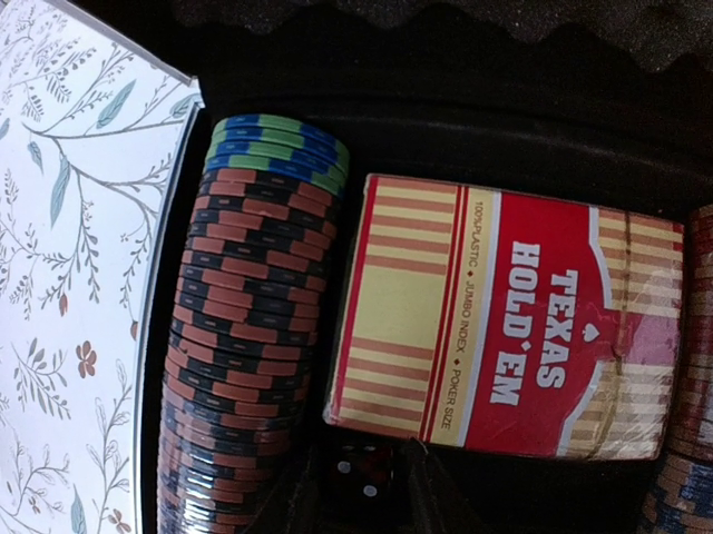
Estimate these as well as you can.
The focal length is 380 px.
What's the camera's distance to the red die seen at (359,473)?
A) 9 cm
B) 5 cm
A) 9 cm
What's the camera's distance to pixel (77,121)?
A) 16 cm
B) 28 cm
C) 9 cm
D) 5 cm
A) 16 cm
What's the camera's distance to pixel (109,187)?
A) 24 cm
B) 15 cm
B) 15 cm
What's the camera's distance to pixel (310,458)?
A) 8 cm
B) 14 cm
A) 8 cm
